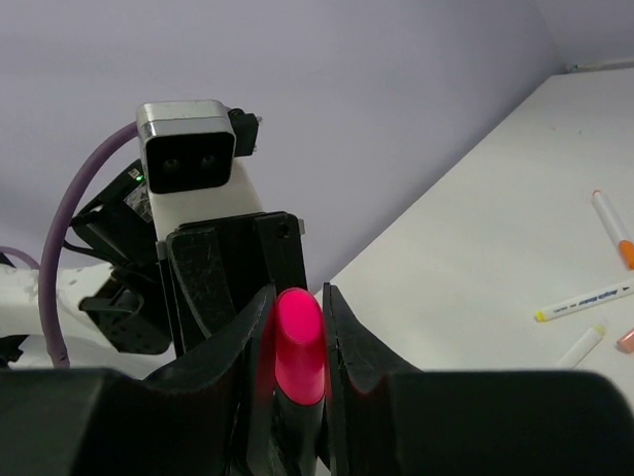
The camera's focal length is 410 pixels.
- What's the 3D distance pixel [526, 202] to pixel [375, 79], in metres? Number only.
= 0.327
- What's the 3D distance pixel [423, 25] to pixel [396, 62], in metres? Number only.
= 0.073
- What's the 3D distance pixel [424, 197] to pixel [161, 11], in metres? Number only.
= 0.484
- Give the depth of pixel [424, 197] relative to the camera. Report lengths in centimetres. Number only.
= 68.1
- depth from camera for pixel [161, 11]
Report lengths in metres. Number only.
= 0.576
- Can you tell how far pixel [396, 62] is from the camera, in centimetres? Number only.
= 68.4
